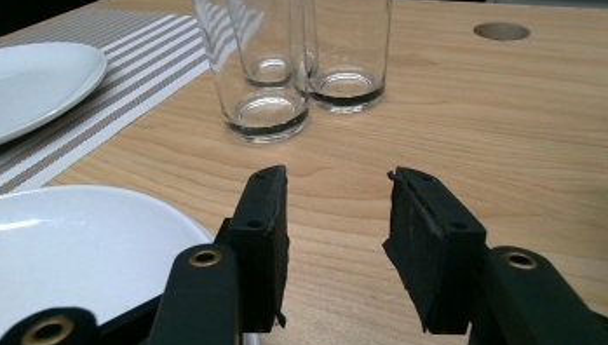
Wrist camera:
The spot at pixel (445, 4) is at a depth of 17 in.
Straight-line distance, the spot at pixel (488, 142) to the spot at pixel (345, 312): 6 in.
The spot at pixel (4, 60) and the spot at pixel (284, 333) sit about 16 in from each other.
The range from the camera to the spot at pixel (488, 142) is 9 in.
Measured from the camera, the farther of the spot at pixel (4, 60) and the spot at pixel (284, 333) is the spot at pixel (4, 60).
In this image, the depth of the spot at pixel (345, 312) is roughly 6 in.
